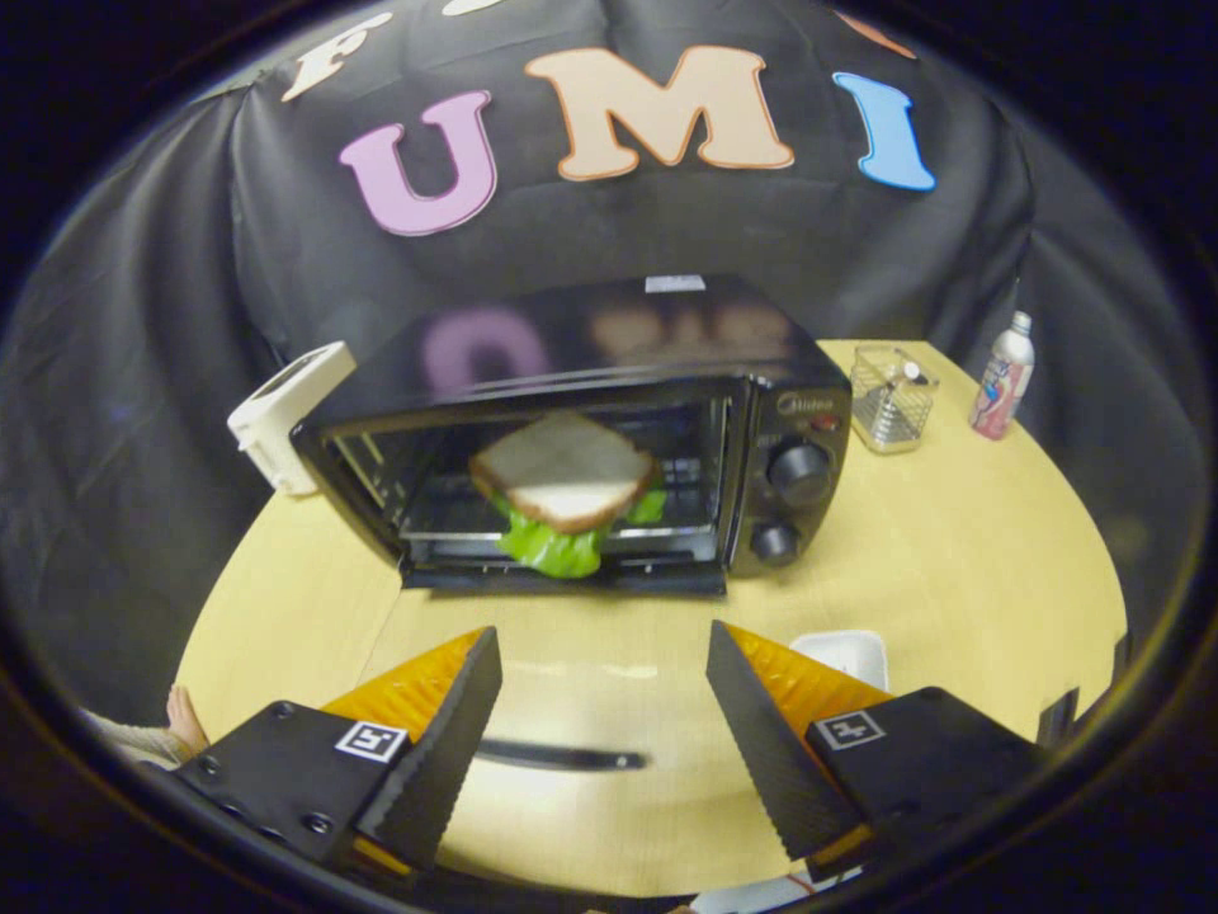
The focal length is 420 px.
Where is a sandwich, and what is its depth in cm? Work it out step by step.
Pixel: (565, 489)
Edges: (508, 524), (648, 455)
Size in the image = sqrt((648 - 508)**2 + (524 - 455)**2) = 156 px
True size ~ 10.9 cm
Depth = focal length * true size / size in the image = 420 * 10.9 / 156 = 29.3 cm
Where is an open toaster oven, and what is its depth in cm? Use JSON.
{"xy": [788, 420], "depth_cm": 19.3}
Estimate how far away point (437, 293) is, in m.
0.61
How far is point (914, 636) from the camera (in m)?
0.24
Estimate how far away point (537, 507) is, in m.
0.26
